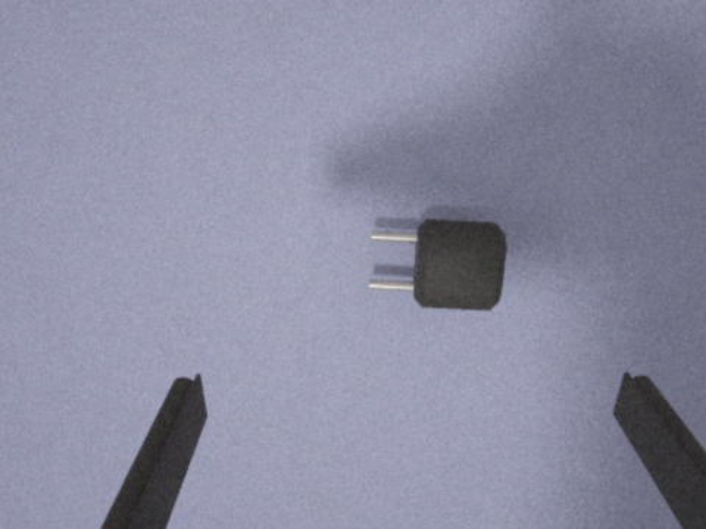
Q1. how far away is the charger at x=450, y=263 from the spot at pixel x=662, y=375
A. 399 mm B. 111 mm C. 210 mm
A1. B.

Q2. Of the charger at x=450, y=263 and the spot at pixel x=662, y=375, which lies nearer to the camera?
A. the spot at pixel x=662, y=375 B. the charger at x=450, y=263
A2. B.

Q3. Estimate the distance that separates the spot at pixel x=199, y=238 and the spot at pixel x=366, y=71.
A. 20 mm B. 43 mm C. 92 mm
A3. C.

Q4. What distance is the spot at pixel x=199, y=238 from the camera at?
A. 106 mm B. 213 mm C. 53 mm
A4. B.

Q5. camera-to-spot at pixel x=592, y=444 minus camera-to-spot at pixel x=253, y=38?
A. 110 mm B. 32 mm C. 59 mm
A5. B.

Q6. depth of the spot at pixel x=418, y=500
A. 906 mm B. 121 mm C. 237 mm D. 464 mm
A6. C.

